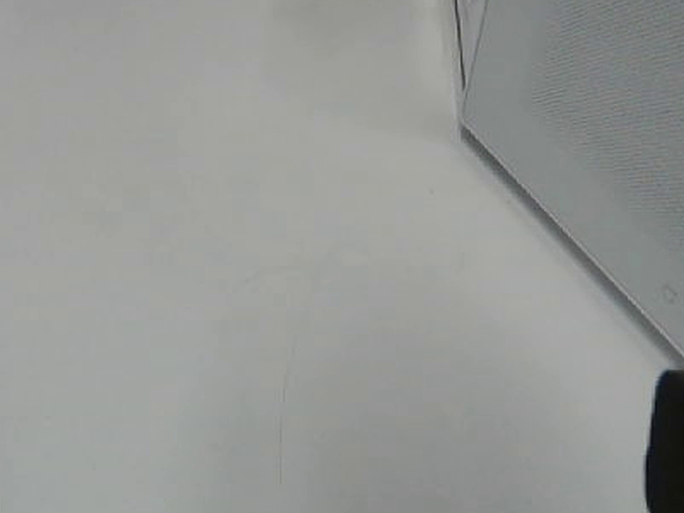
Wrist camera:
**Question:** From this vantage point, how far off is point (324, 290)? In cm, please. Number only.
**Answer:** 44.4

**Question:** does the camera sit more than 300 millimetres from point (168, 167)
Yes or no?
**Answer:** yes

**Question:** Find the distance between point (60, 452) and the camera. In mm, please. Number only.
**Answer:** 379

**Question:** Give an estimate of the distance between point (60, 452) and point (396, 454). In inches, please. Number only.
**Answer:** 5.9

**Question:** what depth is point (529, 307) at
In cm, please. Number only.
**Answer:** 44.4

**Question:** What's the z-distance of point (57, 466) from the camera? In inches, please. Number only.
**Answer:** 14.8

